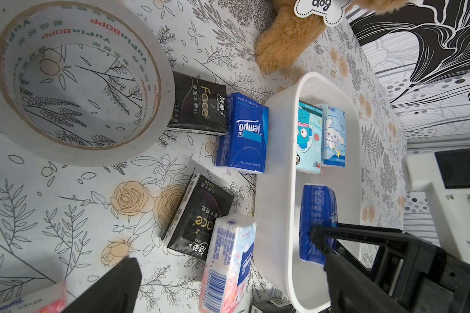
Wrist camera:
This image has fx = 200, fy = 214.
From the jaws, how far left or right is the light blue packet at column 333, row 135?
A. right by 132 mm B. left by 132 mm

A. right by 132 mm

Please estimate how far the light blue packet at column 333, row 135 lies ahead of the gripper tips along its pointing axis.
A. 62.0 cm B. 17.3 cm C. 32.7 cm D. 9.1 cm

B. 17.3 cm

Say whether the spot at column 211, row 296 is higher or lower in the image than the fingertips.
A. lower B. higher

A. lower

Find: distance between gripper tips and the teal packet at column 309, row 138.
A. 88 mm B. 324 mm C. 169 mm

C. 169 mm

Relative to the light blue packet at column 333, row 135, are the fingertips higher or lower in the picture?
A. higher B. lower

B. lower

